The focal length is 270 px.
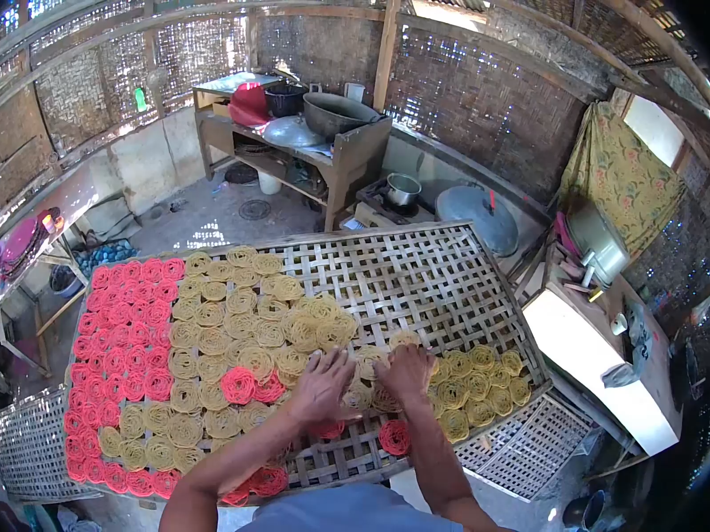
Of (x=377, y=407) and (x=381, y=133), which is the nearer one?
(x=377, y=407)

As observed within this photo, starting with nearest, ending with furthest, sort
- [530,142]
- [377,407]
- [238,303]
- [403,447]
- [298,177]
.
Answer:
1. [403,447]
2. [377,407]
3. [238,303]
4. [530,142]
5. [298,177]

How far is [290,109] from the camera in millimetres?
1478

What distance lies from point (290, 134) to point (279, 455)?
144.4 centimetres

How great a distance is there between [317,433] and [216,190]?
7.061 ft

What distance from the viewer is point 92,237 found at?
4.053ft

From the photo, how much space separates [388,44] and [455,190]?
952mm

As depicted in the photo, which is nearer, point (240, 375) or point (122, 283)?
point (240, 375)

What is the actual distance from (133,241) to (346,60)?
6.542ft

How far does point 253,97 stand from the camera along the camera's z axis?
1349mm

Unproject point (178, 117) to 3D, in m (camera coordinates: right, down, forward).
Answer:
(-1.233, -1.059, 1.411)

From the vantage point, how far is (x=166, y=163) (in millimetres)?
1608

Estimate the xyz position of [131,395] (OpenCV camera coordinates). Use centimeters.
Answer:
(-42.8, 25.7, 35.0)

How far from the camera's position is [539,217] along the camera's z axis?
1261 mm

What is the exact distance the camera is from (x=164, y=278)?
53.4 centimetres

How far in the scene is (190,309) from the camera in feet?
1.66

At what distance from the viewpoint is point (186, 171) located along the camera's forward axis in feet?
6.09

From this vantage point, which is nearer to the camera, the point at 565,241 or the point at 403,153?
the point at 565,241

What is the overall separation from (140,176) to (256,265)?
1.77 metres

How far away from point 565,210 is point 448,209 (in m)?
0.61

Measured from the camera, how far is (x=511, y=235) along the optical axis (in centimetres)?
105.6

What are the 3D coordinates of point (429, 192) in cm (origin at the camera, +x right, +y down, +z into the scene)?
(44.3, -42.9, 151.6)

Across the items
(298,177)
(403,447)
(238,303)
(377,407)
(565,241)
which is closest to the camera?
(403,447)
